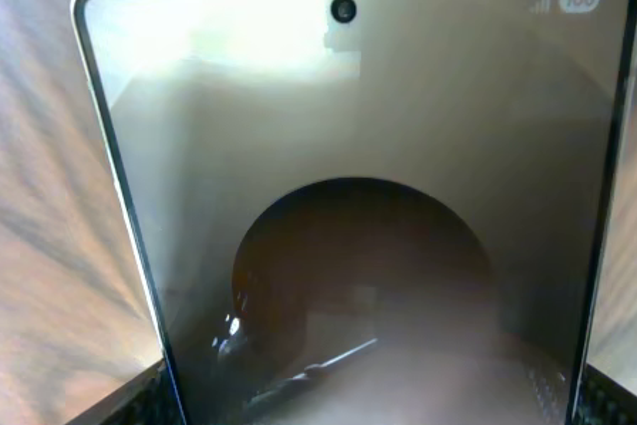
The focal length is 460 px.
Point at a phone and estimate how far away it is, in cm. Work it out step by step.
Pixel: (363, 117)
Edge pixels: (128, 224), (605, 224)
Size in the image = 605 - 128 = 477 px
Real size: about 7.9 cm
Depth = focal length * real size / size in the image = 460 * 7.9 / 477 = 7.6 cm
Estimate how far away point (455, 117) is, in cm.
7.1
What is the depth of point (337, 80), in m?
0.069
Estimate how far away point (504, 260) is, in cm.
7.8
